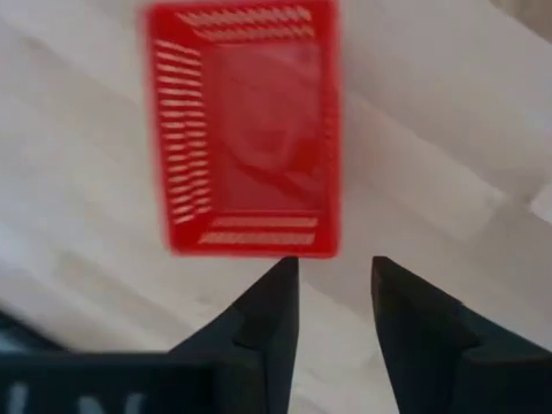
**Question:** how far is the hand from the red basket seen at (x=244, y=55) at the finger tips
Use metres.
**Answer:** Approximately 0.208 m.

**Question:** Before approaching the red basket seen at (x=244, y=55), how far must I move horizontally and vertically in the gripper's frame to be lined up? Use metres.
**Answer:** Left 0.054 m, up 0.063 m.

